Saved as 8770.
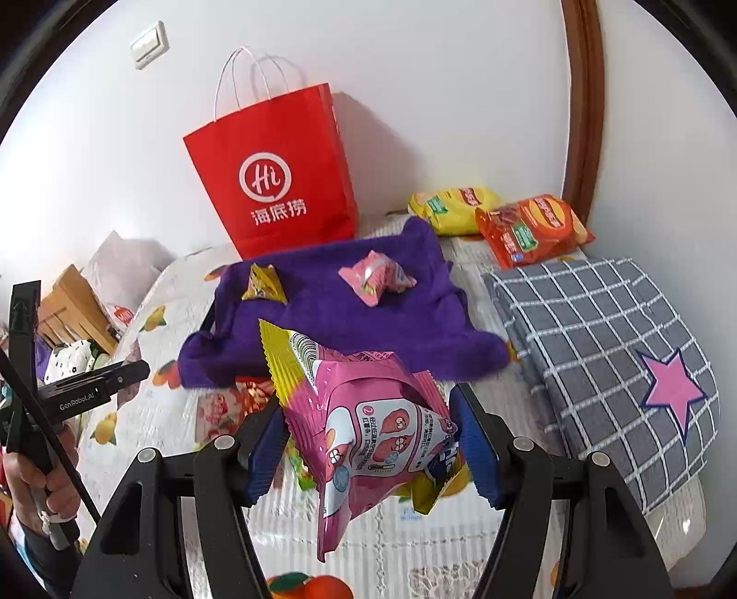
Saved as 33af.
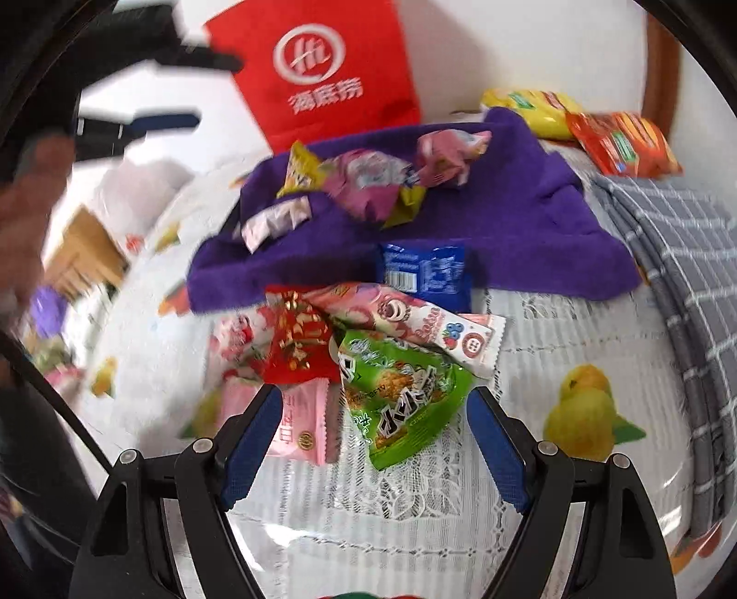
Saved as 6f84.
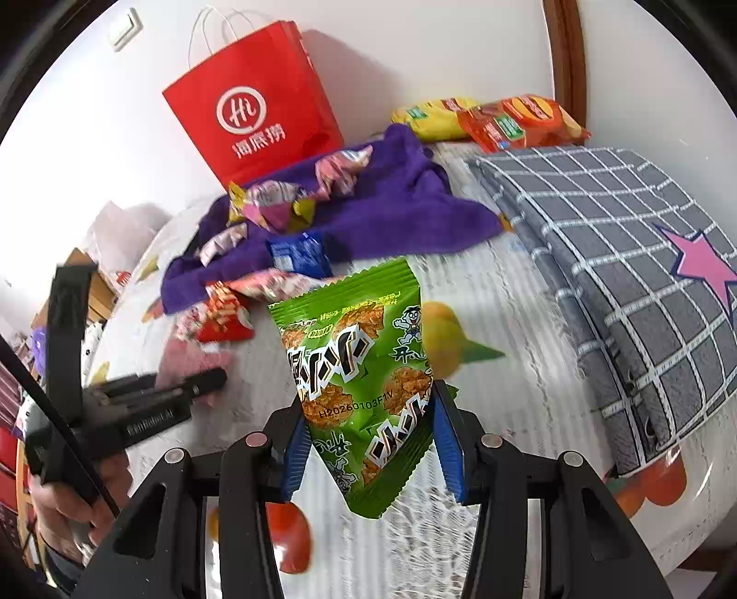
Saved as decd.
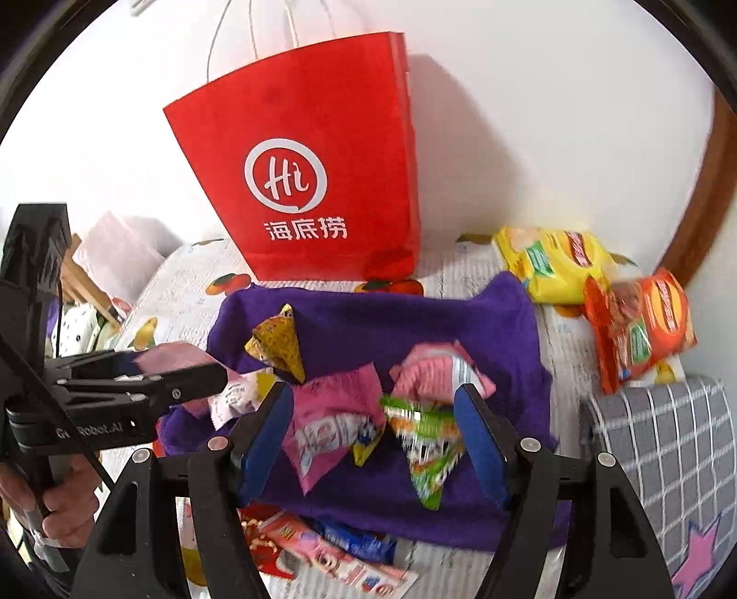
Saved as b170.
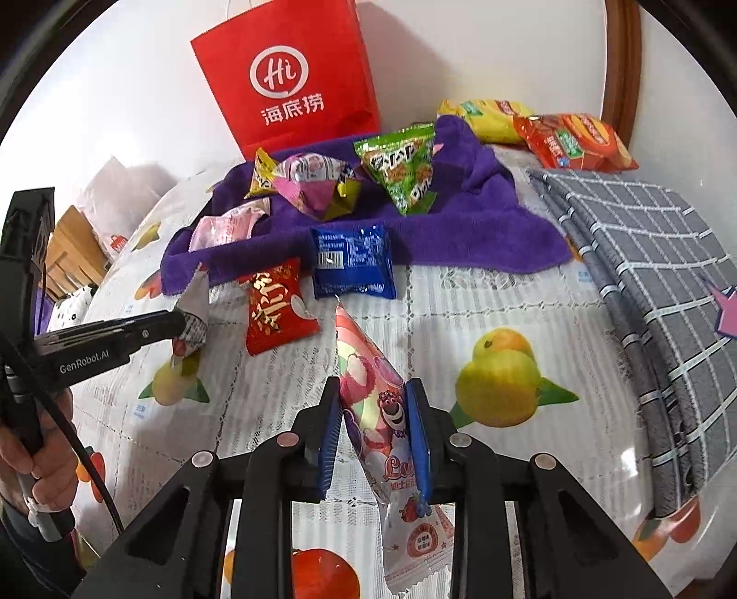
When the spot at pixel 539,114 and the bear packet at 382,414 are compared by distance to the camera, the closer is the bear packet at 382,414.
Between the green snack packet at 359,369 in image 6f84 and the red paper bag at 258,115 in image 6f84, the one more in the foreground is the green snack packet.
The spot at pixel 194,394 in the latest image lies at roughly 0.178 m from the camera.
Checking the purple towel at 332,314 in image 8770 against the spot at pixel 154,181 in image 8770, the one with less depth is the purple towel at 332,314 in image 8770.
